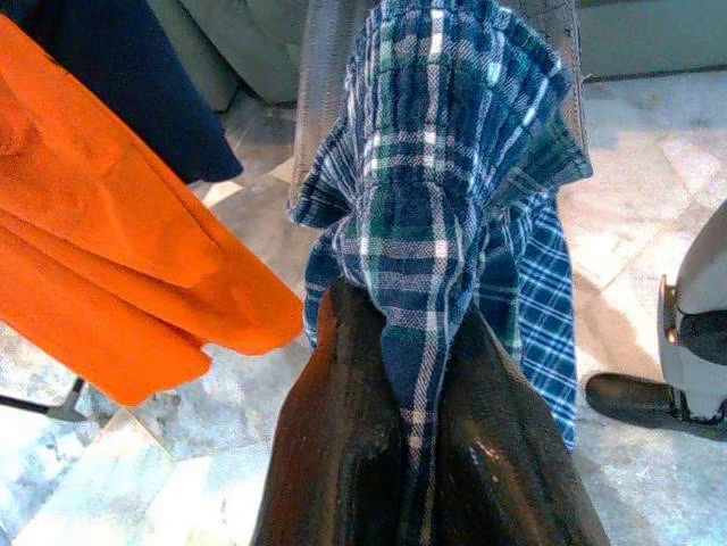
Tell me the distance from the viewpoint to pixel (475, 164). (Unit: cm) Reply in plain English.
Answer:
Seen from the camera, pixel (475, 164) lies at a depth of 7.6 centimeters.
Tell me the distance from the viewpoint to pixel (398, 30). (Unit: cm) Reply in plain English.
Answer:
Seen from the camera, pixel (398, 30) lies at a depth of 7.6 centimeters.
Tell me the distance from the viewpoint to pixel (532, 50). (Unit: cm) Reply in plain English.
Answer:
Seen from the camera, pixel (532, 50) lies at a depth of 8.3 centimeters.
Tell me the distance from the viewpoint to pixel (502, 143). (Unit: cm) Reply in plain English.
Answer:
Seen from the camera, pixel (502, 143) lies at a depth of 8.7 centimeters.
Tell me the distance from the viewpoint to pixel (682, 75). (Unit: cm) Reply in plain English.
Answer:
Seen from the camera, pixel (682, 75) lies at a depth of 94.6 centimeters.
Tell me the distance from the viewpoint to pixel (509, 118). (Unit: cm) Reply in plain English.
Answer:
Seen from the camera, pixel (509, 118) lies at a depth of 8.4 centimeters.
